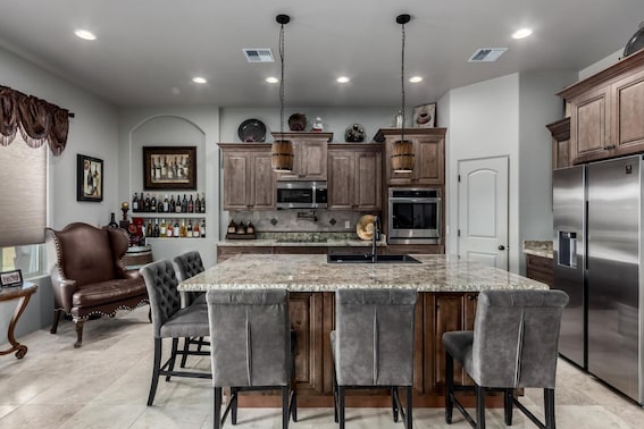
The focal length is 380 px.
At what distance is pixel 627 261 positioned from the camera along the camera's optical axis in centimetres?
254

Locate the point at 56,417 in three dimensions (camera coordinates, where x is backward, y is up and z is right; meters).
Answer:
(-2.40, -1.29, -1.69)

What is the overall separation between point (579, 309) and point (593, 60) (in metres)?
2.71

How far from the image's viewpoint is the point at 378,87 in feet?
15.9

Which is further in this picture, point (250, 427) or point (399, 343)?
point (250, 427)

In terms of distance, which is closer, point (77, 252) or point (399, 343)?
point (399, 343)

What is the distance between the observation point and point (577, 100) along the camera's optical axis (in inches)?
128

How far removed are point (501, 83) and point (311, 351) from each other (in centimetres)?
389

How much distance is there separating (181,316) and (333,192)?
3.28m

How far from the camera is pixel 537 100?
4321 mm

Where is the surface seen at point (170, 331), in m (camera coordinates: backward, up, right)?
(-2.43, -0.76, -0.97)

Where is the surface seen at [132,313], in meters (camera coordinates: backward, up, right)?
(-4.88, -1.28, -2.45)

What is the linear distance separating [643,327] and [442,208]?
285 centimetres

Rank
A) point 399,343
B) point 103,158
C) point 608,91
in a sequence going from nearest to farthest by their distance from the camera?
1. point 399,343
2. point 608,91
3. point 103,158

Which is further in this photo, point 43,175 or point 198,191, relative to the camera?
point 198,191

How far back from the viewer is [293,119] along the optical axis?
5.61m

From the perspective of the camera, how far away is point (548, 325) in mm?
1781

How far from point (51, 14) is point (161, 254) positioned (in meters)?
3.51

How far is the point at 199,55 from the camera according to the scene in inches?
153

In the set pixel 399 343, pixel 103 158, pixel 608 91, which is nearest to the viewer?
pixel 399 343

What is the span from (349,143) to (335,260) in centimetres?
266

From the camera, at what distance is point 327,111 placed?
5765 mm

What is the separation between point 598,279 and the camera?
282 cm
